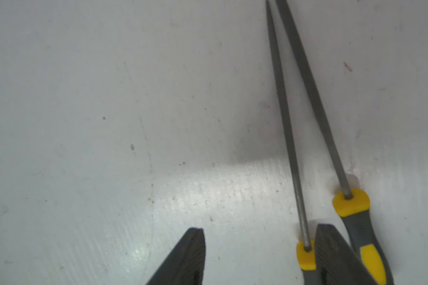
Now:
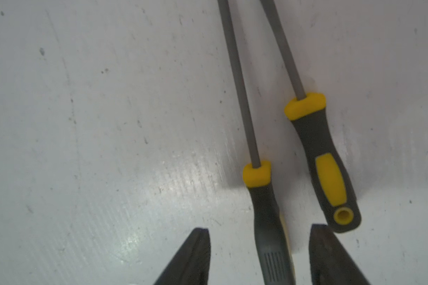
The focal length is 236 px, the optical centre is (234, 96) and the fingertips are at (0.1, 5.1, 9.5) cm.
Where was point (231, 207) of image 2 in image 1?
[280, 275]
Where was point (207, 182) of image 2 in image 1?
[261, 254]
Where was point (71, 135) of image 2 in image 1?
[148, 211]
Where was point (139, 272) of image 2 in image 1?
out of view
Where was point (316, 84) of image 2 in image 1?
[359, 181]
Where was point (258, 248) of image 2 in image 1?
out of view
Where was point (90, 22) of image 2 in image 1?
[174, 127]
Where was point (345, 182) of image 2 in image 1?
[385, 268]
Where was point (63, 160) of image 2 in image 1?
[139, 230]
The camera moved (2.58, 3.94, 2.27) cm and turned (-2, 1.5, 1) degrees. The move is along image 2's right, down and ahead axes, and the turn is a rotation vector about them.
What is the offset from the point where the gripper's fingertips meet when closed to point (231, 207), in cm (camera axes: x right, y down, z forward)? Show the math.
Match in image 1: (280, 275)
Lens distortion: small, but non-square pixels can throw off triangulation
Depth by eye ≈ 11.4 cm
Right of the camera ≈ -0.2 cm
Down from the camera ≈ 5.0 cm
Offset = (right, down, depth) - fingertips = (-0.2, 5.0, 11.4) - (0.1, 5.1, 9.5) = (-0.3, -0.1, 1.9) cm
If I closed now, would that point be between the fingertips? no
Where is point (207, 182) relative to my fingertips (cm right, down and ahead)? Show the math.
Match in image 1: (261, 254)
Lens distortion: small, but non-square pixels can throw off triangulation
Depth by eye ≈ 11.2 cm
Right of the camera ≈ -1.3 cm
Down from the camera ≈ 3.8 cm
Offset = (right, down, depth) - fingertips = (-1.3, 3.8, 11.2) - (0.1, 5.1, 9.5) = (-1.4, -1.3, 1.7) cm
If I closed now, would that point be between the fingertips? no
